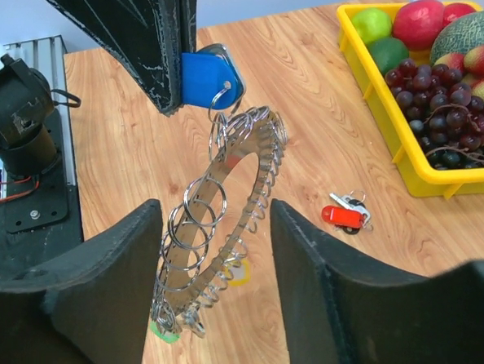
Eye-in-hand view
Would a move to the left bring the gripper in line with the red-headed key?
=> No
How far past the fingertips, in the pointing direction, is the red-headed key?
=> 13.4 cm
